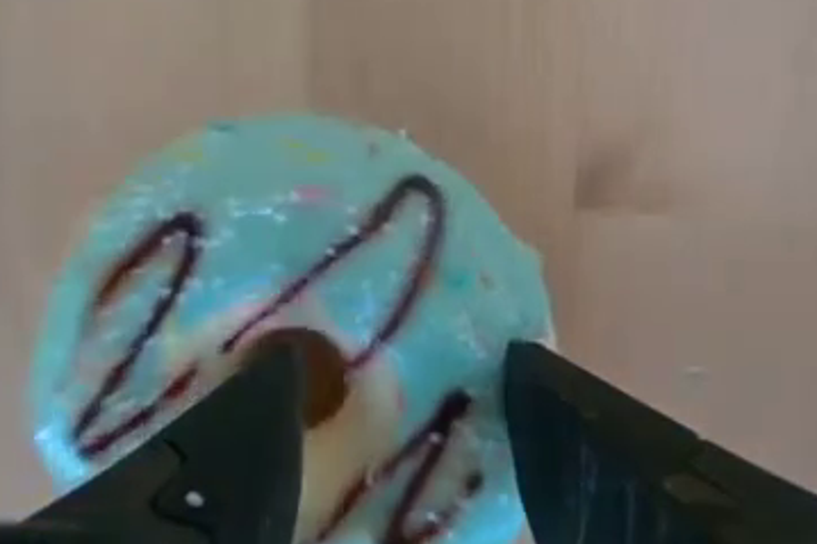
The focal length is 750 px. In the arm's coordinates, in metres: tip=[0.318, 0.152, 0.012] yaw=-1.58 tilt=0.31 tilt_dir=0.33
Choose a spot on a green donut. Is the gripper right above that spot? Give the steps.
Green donut: pixel (292, 221)
Spot straight below the gripper: (414, 394)
Offset right in the image ≈ -0.017 m
Offset up in the image ≈ 0.026 m
Image right, in the arm's axes = (cos(yaw), sin(yaw)) = (cos(-1.58), sin(-1.58)) = (-0.009, -1.000)
Image up, in the arm's axes = (-sin(yaw), cos(yaw)) = (1.000, -0.009)
Move = offset right · image right + offset up · image up = -0.017 · (-0.009, -1.000) + 0.026 · (1.000, -0.009) = (0.026, 0.017) m
Target = tip + move = (0.318, 0.152) + (0.026, 0.017) = (0.344, 0.169) m
Length of the move = √(0.026² + 0.017²) = 0.031 m
Lined up (within 0.02 m)? 0.031 ≥ 0.02, so no
